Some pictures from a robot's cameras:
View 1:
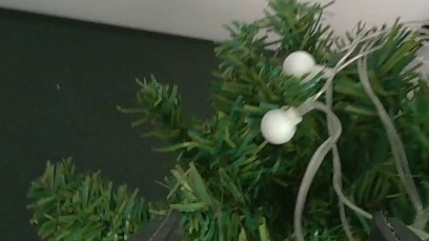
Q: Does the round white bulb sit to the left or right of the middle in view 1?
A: right
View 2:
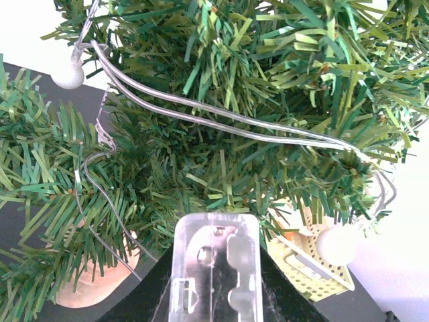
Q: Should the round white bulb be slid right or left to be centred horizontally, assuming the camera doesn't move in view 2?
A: right
